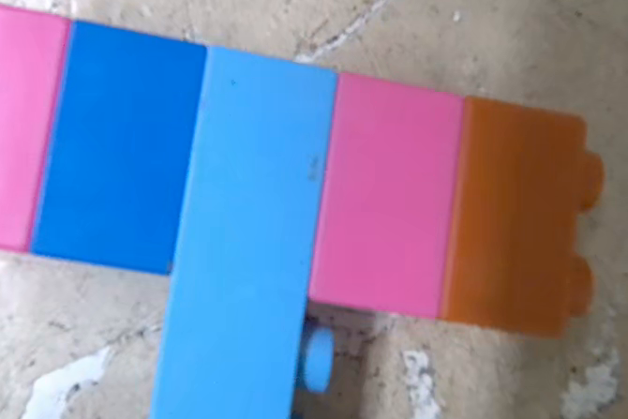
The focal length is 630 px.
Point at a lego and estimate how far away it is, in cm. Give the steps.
Location: (124, 120)
Edges: (99, 264), (139, 33)
Span in the image = √((139 - 99)² + (264 - 33)²) = 234 px
True span ≈ 3.1 cm
Depth = focal length · true span / span in the image = 630 · 3.1 / 234 = 8.3 cm
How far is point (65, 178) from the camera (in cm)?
8.7
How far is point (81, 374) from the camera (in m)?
0.115
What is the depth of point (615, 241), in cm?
12.8
